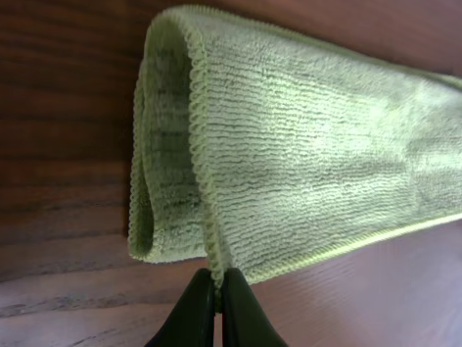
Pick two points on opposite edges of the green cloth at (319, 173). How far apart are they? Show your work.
Real size ≈ 12.9 cm
Edges: (294, 268), (353, 52)
Size in pixels = √((353 - 294)² + (268 - 52)²) = 224 px
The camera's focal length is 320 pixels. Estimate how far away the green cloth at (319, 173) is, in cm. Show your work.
Distance = focal length × real size / size in pixels = 320 × 12.9 / 224 = 18.4 cm
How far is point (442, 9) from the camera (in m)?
0.259
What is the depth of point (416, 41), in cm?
24.2
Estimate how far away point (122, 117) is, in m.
0.119
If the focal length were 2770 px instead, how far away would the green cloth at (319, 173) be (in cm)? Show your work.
Distance = focal length × real size / size in pixels = 2770 × 12.9 / 224 = 159.5 cm
